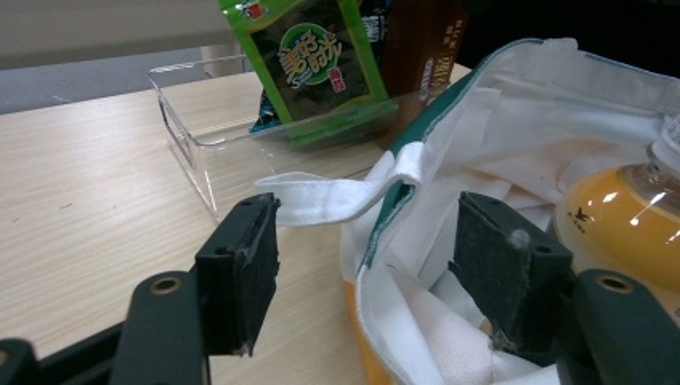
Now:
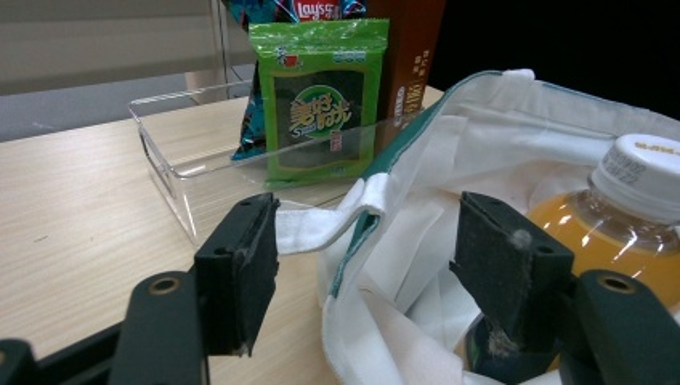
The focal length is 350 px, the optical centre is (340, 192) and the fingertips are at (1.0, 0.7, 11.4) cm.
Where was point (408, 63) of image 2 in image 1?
[438, 33]
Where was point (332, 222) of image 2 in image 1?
[362, 193]
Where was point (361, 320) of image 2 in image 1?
[389, 293]
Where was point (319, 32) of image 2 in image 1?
out of view
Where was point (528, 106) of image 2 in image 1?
[567, 79]
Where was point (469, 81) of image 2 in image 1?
[507, 49]
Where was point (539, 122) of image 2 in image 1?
[578, 97]
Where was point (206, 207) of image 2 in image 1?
[226, 178]
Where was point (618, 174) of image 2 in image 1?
out of view
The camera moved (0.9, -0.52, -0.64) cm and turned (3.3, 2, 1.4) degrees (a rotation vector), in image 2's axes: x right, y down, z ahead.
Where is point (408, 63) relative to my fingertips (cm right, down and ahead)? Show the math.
Same point in image 1: (438, 33)
Lens distortion: small, but the shift is too small to rely on once the turn is undone
Depth by eye ≈ 31.9 cm
Right of the camera = (x − centre x) × depth / focal length = (408 − 340) × 31.9 / 350 = 6.2 cm
Down from the camera = (y − centre y) × depth / focal length = (63 − 192) × 31.9 / 350 = -11.8 cm
From the fingertips = (right, down, depth) − fingertips = (6.2, -11.8, 31.9) − (1.0, 0.7, 11.4) = (5.2, -12.5, 20.5) cm
Would the fingertips close on that exact spot? no
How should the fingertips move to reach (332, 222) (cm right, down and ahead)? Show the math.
Same point in image 1: (362, 193)
Lens distortion: small
Without the rotation = (362, 193) rotated by (-3.3, -2, -1.4) degrees = (350, 213)
Parallax in x = 350 − 332 = 18 px
Pixels from centre = 350 − 340 = 10 px
Depth = (focal length × move right − pixels from centre × move ahead) / parallax = (350 × 0.9 − 10 × (-0.64)) / 18 = (315 − (-6.4)) / 18 = 321.4 / 18 = 17.9 cm
Right of the camera = (x − centre x) × depth / focal length = (332 − 340) × 17.9 / 350 = -0.4 cm
Down from the camera = (y − centre y) × depth / focal length = (222 − 192) × 17.9 / 350 = 1.5 cm
From the fingertips = (right, down, depth) − fingertips = (-0.4, 1.5, 17.9) − (1.0, 0.7, 11.4) = (-1.4, 0.8, 6.5) cm
Would the fingertips close on that exact spot? no
